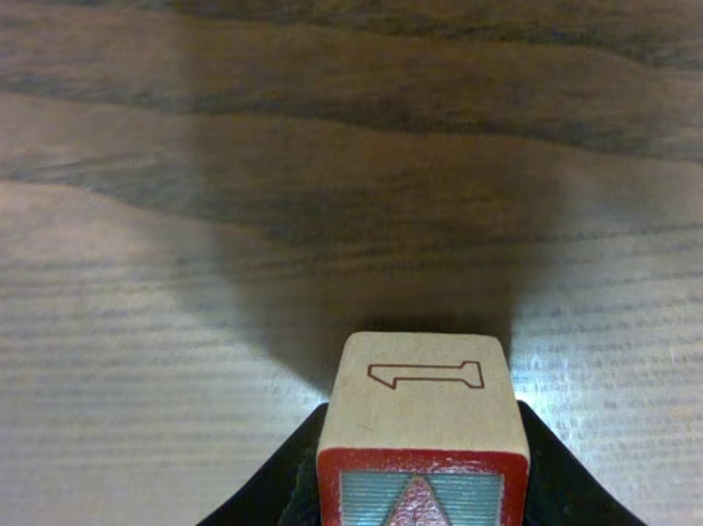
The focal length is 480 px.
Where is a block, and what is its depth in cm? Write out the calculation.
Pixel: (421, 462)
Endpoints: (322, 429), (522, 429)
Size in the image = 522 - 322 = 200 px
Real size: about 3.0 cm
Depth = focal length * real size / size in the image = 480 * 3.0 / 200 = 7.2 cm
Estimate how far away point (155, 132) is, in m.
0.080
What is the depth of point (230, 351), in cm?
9.8
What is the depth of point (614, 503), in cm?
6.4
